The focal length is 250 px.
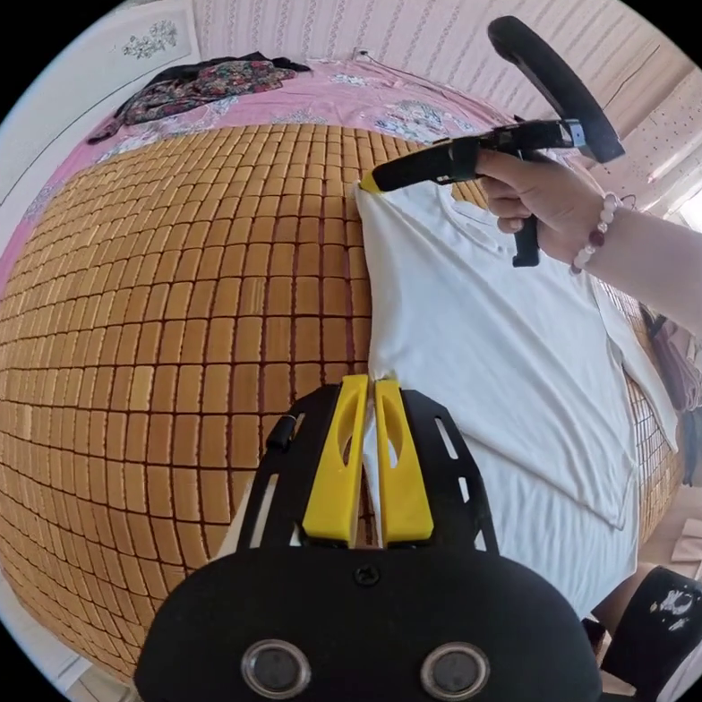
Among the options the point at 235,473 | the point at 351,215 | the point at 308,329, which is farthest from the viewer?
the point at 351,215

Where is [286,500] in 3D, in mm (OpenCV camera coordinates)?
(-19, 42, 63)

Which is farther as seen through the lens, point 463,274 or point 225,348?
point 463,274

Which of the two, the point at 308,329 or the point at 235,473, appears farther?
the point at 308,329

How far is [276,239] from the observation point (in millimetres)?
254

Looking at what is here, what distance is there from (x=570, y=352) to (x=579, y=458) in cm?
15.4

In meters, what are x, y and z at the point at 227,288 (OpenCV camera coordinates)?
(-0.119, -0.061, 0.226)

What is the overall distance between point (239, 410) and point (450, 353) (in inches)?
7.79

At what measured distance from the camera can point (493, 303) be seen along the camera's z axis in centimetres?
27.4

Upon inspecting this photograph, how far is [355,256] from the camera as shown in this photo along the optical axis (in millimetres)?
261

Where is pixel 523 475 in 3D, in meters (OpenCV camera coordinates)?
(0.178, 0.126, 0.202)

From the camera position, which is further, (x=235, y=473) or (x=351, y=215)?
(x=351, y=215)

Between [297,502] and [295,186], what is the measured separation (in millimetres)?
351

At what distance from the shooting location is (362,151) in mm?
355

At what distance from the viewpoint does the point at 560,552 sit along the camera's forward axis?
173 millimetres

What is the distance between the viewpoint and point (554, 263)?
1.139 ft

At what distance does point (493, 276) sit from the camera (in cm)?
29.2

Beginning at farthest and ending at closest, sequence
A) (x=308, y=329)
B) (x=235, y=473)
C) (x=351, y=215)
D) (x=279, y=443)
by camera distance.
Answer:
(x=351, y=215) → (x=308, y=329) → (x=235, y=473) → (x=279, y=443)

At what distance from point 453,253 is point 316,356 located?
0.694 feet

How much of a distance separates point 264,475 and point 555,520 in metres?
0.33

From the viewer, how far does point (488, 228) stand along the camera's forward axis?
1.072 feet

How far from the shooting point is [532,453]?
0.695 ft

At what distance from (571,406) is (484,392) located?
6.41 inches
